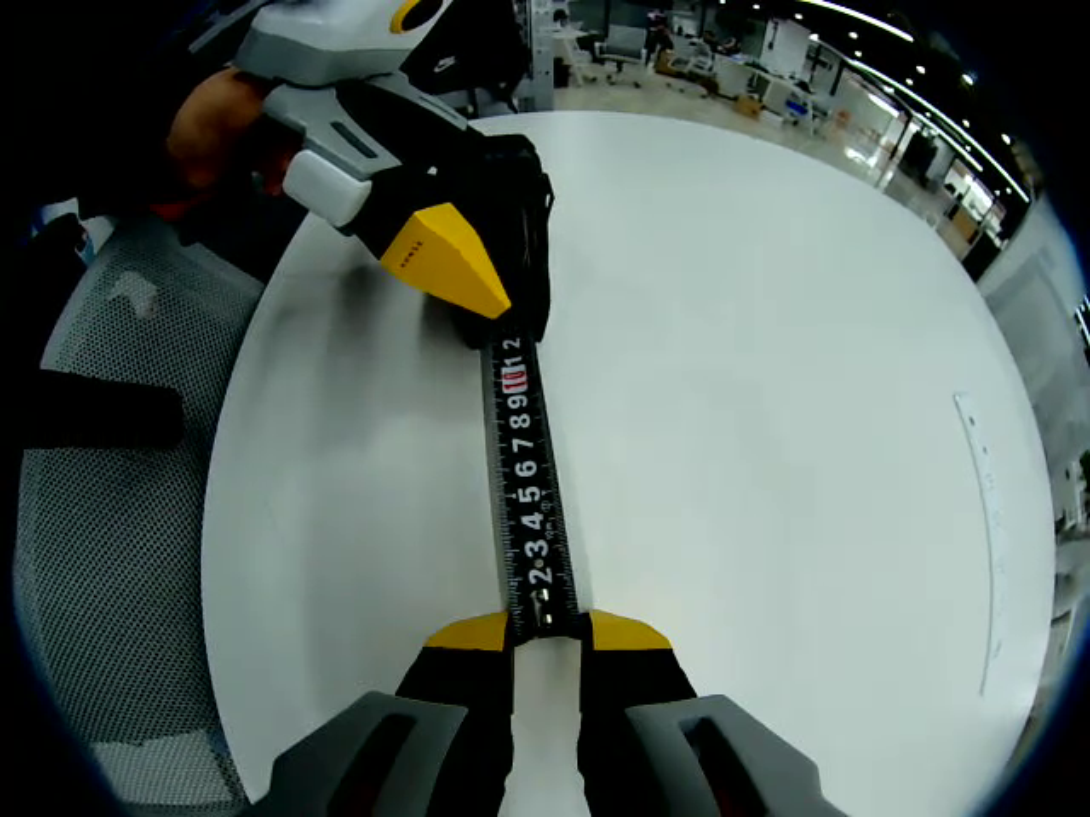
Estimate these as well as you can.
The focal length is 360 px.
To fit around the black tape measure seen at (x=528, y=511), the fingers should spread 0.02 m.
